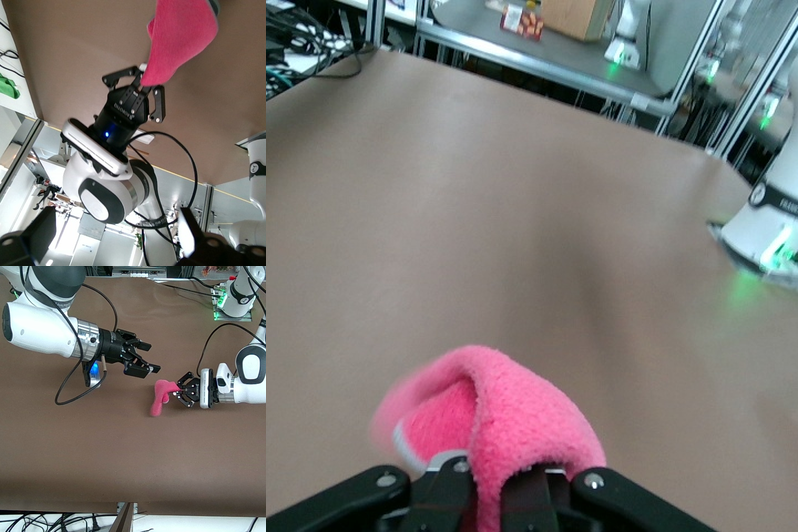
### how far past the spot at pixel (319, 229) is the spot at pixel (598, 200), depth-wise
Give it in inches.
13.4

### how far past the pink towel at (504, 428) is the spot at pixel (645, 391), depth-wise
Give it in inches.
14.9

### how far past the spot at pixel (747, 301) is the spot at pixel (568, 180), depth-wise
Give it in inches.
7.7

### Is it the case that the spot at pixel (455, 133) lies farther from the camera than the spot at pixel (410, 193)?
Yes.

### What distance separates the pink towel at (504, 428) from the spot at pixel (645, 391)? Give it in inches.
16.4

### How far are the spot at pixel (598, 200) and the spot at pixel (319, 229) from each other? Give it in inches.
21.4

